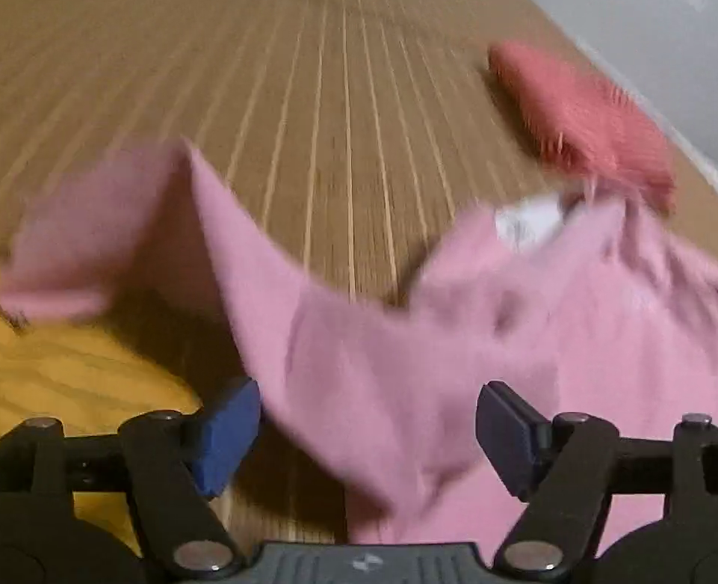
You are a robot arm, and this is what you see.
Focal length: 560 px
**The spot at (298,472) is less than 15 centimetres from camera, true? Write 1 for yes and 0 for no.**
0

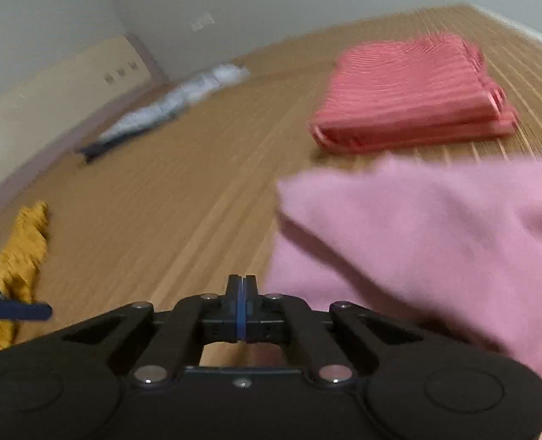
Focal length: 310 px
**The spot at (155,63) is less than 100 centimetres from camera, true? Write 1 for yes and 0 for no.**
0

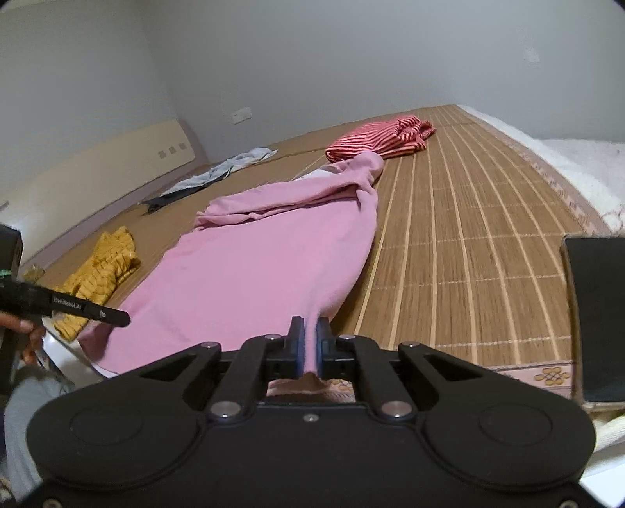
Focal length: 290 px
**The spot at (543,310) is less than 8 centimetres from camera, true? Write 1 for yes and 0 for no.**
0

